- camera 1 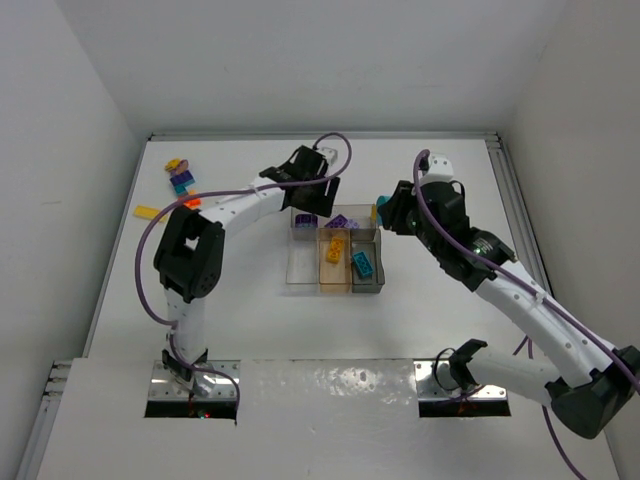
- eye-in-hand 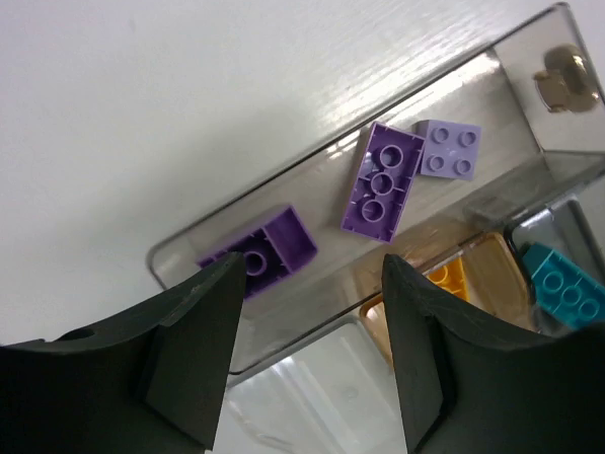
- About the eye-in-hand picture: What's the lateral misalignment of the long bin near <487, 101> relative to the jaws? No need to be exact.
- right: 10 cm
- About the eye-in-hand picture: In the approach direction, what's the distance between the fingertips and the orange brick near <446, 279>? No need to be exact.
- 4 cm
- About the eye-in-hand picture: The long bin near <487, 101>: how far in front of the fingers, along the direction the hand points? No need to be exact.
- 12 cm
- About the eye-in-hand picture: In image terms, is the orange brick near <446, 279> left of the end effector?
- no
